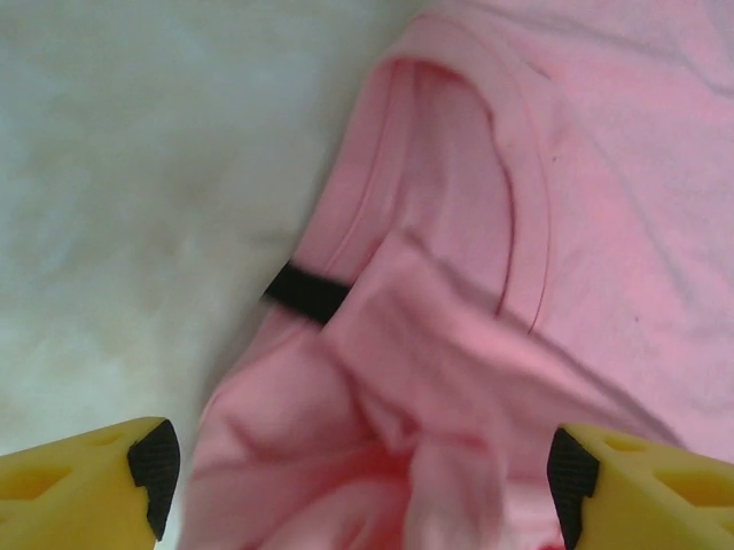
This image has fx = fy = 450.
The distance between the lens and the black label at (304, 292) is 14.4 cm.
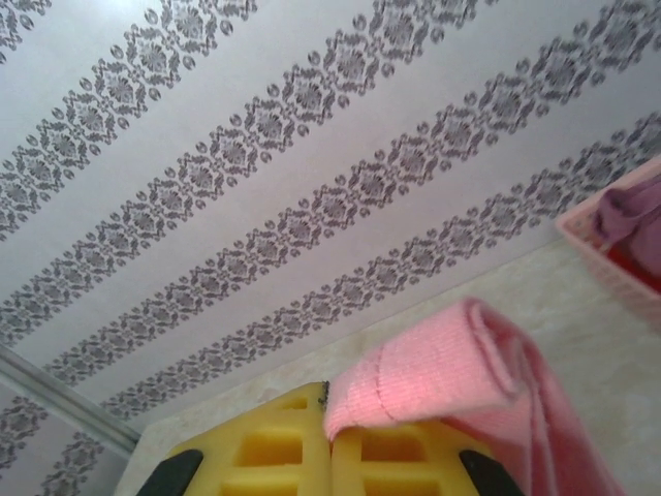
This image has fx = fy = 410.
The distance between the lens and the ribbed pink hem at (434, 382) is 6.4 cm.
